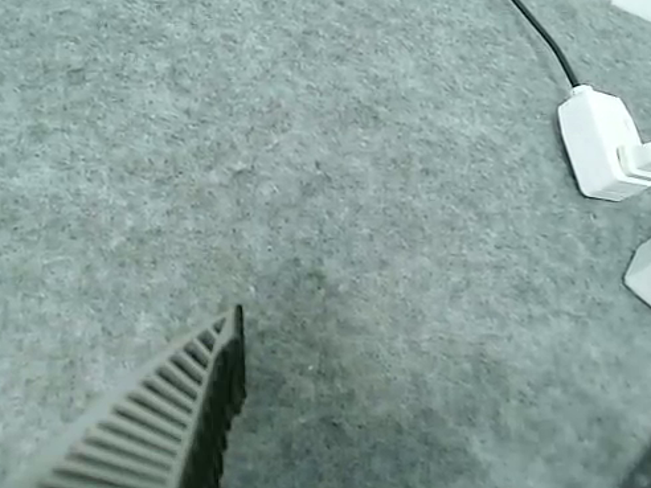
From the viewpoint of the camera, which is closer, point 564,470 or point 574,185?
point 564,470

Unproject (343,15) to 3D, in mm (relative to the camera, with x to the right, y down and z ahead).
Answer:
(9, -111, 288)

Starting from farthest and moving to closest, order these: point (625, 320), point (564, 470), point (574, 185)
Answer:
point (574, 185) → point (625, 320) → point (564, 470)

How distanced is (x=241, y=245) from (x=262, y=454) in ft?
0.220

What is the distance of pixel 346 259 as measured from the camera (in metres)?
0.215

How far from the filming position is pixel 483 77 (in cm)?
30.5

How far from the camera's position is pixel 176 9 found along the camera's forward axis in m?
0.246

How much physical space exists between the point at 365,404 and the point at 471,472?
4.0 cm

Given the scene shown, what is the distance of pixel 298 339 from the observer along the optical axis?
0.192 m

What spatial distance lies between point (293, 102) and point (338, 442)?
5.35 inches

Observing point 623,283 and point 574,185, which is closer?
point 623,283

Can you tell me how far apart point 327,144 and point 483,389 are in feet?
0.360

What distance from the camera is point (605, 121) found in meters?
0.277

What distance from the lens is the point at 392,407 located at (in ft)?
0.632

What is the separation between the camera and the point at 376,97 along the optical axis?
26.7cm

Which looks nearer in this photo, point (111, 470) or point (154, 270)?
point (111, 470)

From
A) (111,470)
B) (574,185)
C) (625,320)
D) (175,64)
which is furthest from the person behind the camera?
(574,185)

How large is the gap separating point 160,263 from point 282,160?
6.6 cm

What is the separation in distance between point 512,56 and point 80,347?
10.50 inches

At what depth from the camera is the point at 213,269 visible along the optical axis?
193 mm

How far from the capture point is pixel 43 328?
0.164 meters

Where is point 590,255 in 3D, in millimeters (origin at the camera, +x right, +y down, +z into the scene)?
(116, 5, 268)

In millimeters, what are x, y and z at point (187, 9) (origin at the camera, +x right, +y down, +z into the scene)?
(-59, -99, 249)
